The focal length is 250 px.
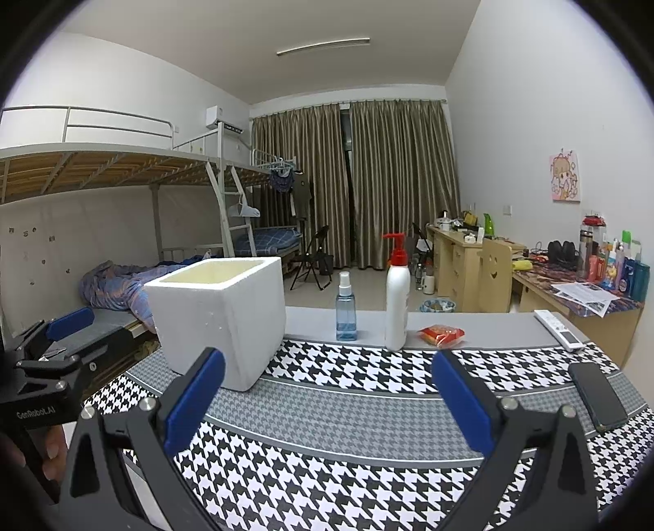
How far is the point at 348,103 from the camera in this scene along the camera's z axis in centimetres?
336.1

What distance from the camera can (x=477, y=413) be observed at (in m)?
0.066

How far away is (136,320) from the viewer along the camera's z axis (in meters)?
1.175

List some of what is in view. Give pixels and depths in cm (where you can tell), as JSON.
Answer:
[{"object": "remote", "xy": [558, 330]}, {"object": "houndstooth cloth", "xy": [346, 462], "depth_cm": 20.9}, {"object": "white pump bottle", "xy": [397, 304], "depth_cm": 39.2}, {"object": "red packet", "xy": [442, 336], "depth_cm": 40.8}, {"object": "blue spray bottle", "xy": [346, 313], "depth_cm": 45.6}, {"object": "phone", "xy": [597, 398]}]

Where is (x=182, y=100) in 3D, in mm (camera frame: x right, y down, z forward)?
(-1860, -2278, 2201)

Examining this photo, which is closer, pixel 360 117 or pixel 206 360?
pixel 206 360

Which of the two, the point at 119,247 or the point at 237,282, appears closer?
the point at 237,282

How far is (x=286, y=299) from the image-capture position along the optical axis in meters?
2.866

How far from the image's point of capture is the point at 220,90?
285.0cm

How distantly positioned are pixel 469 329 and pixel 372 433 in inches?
13.16

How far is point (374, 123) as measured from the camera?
334.1 cm

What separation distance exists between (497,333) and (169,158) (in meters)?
1.993

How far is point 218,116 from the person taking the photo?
2.731m

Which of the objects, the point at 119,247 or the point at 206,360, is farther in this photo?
the point at 119,247

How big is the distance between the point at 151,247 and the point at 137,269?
21.40 inches

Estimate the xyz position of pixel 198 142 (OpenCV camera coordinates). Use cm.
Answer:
(-171.7, -180.9, 267.1)

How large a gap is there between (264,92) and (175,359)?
4.498 m

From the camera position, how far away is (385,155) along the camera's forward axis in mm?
3453
